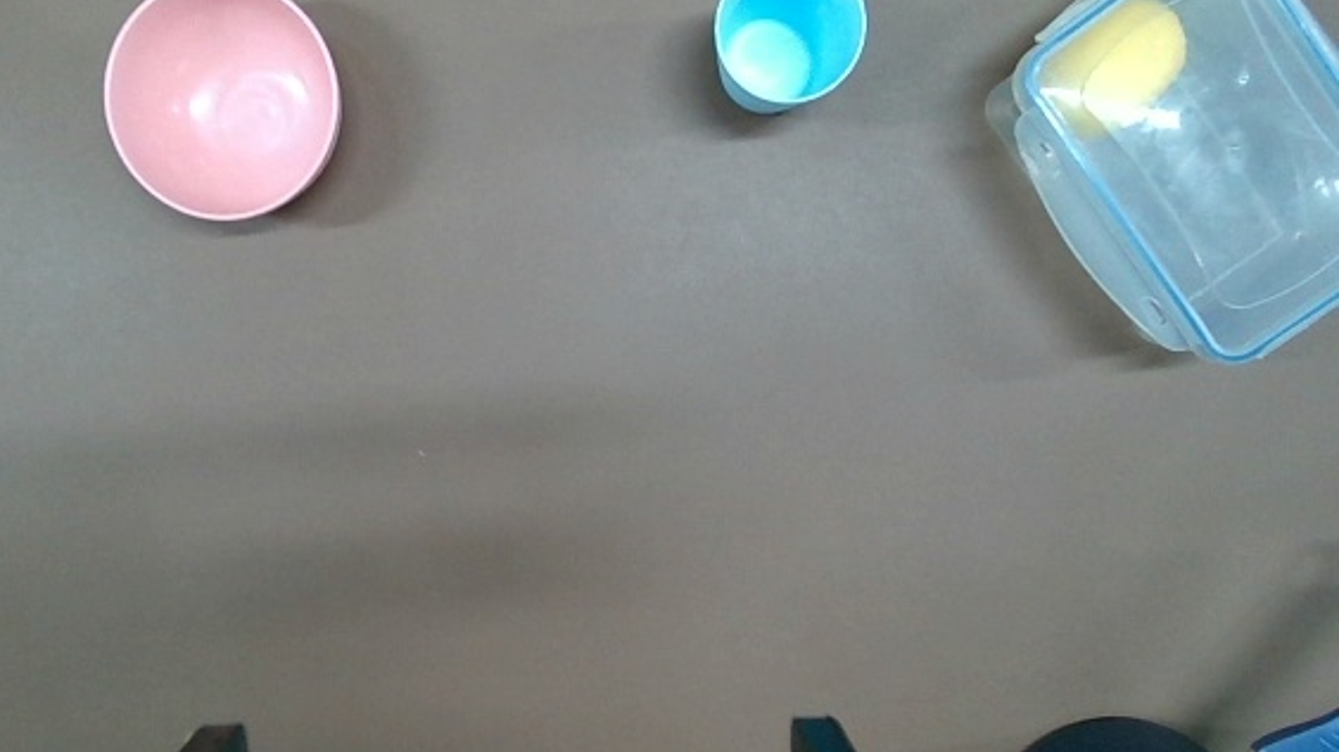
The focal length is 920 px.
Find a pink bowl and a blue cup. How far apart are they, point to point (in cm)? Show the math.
Pink bowl: at (224, 98), depth ≈ 54.8 cm
Blue cup: at (794, 24), depth ≈ 53.1 cm
Offset across the image ≈ 33.9 cm
Depth offset = 54.8 - 53.1 = 1.7 cm
Straight-line distance = √(offset across the image² + depth offset²) = √(33.9² + 1.7²) = 33.9 cm
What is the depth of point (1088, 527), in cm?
56.4
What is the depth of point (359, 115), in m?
0.560
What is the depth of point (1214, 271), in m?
0.481
